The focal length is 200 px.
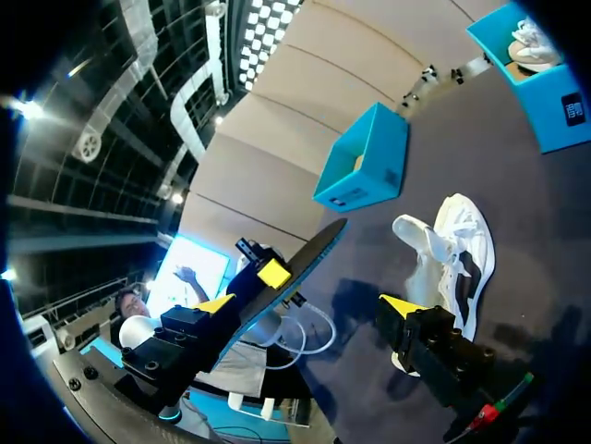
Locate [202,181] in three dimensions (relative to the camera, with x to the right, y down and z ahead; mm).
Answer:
(-1094, -475, 1767)

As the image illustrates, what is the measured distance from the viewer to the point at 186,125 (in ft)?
14.20

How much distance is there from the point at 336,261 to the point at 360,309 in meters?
0.26

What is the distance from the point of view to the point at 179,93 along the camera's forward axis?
129.71 inches

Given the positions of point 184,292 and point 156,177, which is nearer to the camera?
point 184,292

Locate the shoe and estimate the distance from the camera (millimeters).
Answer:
(452, 249), 198 millimeters

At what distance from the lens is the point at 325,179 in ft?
2.68

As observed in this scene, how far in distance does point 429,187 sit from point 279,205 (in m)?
1.67

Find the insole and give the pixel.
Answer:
(299,258)

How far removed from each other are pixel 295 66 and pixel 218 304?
8.580ft

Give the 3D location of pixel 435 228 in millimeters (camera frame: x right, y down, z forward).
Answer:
(214, 1, 279)

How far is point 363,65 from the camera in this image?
1721 millimetres

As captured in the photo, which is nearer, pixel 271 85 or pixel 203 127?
pixel 271 85

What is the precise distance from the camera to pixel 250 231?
1.94 m

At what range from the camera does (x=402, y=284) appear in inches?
14.48

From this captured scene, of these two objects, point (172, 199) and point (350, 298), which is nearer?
point (350, 298)

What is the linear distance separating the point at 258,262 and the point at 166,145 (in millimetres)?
6200

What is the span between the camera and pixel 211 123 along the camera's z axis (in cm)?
517.2

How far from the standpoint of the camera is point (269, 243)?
6.532 feet
